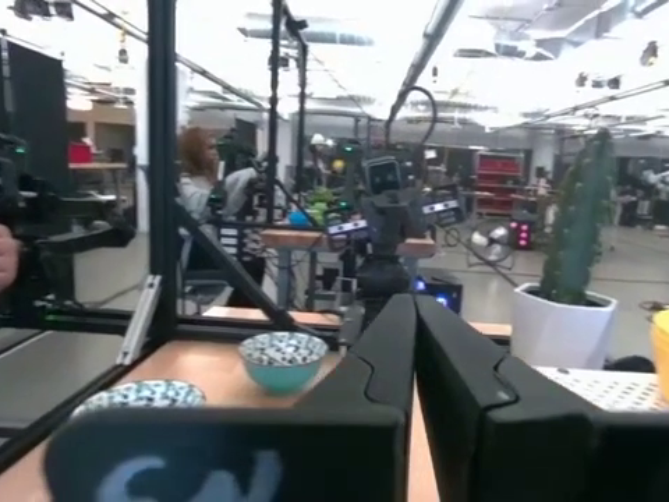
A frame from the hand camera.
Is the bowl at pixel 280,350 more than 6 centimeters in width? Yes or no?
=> yes
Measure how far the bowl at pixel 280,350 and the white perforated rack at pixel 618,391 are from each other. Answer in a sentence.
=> The actual distance between the bowl at pixel 280,350 and the white perforated rack at pixel 618,391 is close to 48.0 centimeters.
